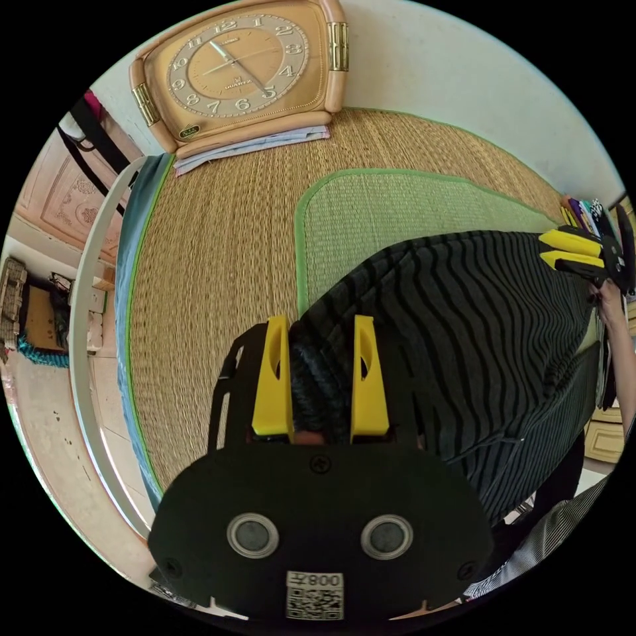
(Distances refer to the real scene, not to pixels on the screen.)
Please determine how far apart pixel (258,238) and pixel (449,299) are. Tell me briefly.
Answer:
Roughly 26 centimetres.
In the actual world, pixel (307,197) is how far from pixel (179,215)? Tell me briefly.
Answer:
I'd say 23 centimetres.
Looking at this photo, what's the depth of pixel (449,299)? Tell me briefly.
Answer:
Around 20 centimetres.
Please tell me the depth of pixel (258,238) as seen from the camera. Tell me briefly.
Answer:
22 centimetres or so.
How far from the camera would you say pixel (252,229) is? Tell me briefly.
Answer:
It's 23 centimetres away.
